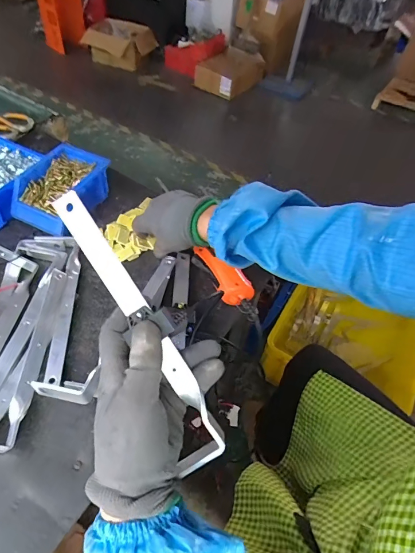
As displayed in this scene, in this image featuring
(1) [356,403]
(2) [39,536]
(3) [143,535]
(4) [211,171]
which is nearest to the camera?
(3) [143,535]

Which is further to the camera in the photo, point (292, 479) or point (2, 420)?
point (292, 479)

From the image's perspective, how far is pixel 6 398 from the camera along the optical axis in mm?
396

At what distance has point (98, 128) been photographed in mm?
2322

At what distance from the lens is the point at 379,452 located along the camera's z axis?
1.812ft

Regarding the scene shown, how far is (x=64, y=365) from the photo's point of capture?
43.4cm

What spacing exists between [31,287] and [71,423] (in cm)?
21.3

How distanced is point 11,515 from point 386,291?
429mm

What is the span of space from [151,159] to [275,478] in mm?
1887

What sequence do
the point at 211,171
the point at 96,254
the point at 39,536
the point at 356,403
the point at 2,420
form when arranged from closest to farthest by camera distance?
the point at 96,254
the point at 39,536
the point at 2,420
the point at 356,403
the point at 211,171

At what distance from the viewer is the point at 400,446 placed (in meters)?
0.55

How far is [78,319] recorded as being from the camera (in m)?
0.48

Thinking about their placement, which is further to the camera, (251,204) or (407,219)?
(251,204)

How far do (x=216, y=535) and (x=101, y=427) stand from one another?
0.11 meters

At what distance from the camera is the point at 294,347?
1.33 metres

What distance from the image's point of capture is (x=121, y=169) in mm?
2004

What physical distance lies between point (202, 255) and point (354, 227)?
0.716 feet

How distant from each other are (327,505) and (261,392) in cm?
74.5

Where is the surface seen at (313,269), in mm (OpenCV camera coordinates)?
(111, -7, 397)

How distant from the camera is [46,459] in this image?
372mm

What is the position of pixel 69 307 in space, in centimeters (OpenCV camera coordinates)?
(-19.2, 4.3, 48.1)

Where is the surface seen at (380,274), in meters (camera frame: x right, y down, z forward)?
(0.162, -0.001, 0.355)

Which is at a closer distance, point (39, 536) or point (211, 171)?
point (39, 536)
